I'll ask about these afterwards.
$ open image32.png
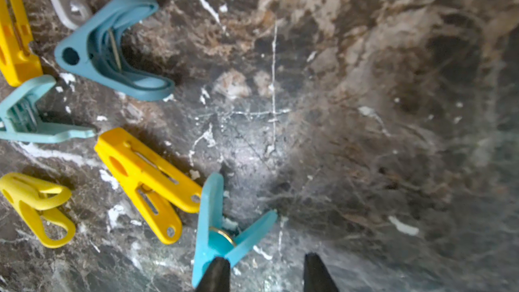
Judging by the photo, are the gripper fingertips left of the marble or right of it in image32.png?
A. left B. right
A
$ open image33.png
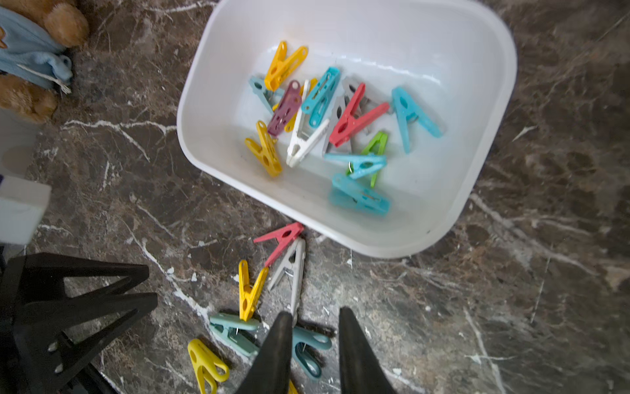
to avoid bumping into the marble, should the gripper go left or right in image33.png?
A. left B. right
A
